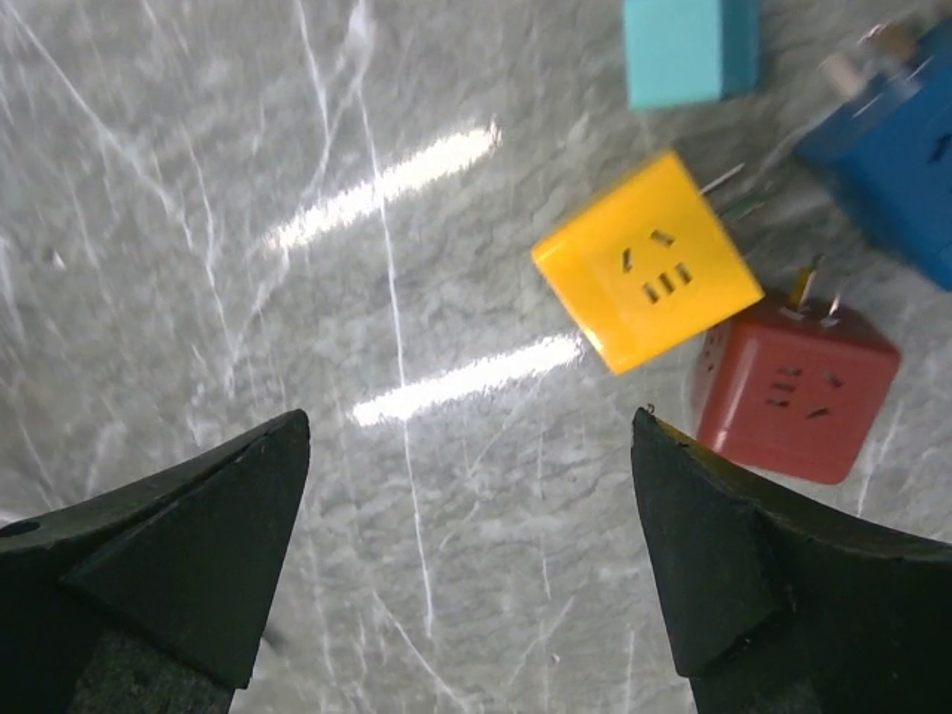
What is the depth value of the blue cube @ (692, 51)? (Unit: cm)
20.1 centimetres

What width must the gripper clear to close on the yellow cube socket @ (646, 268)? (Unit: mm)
59 millimetres

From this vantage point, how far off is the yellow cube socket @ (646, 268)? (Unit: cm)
20.1 centimetres

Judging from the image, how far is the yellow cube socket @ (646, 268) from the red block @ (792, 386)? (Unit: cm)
6.7 centimetres

